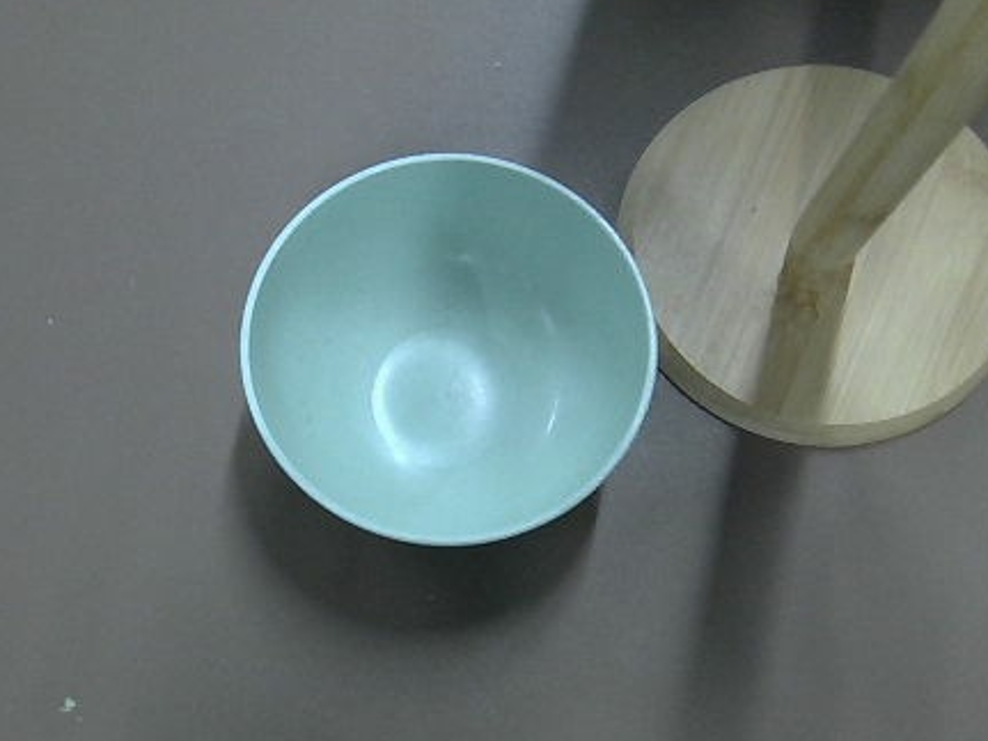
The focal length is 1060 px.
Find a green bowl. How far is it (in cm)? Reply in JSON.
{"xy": [448, 324], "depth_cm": 38.9}
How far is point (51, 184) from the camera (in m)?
0.42
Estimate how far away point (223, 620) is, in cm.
38.1
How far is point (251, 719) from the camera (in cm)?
37.3
